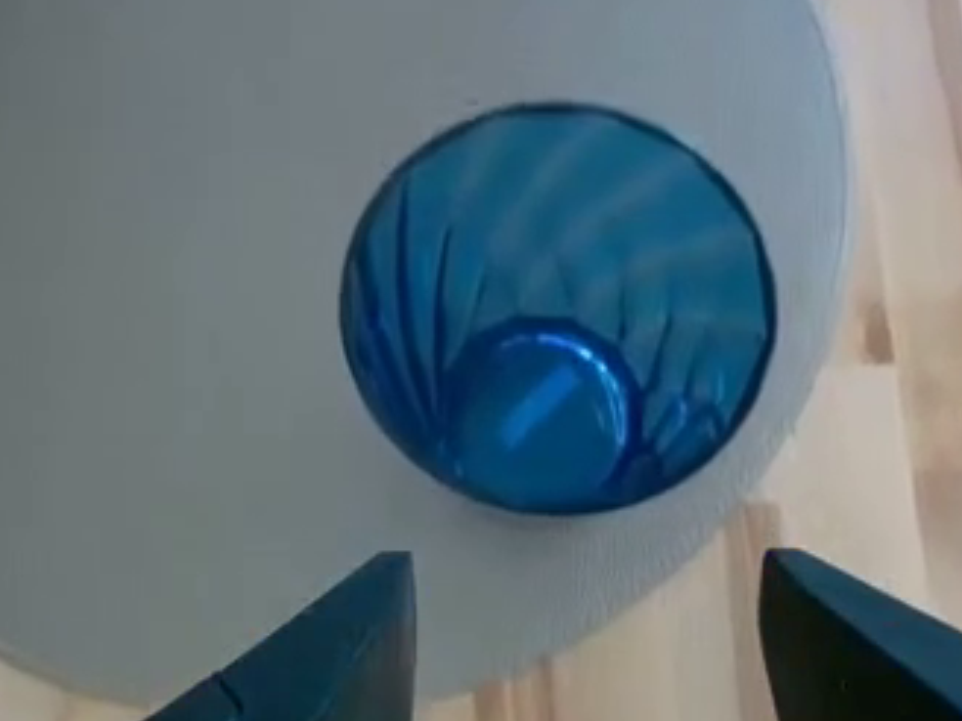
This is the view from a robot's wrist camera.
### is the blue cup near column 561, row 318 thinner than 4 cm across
No.

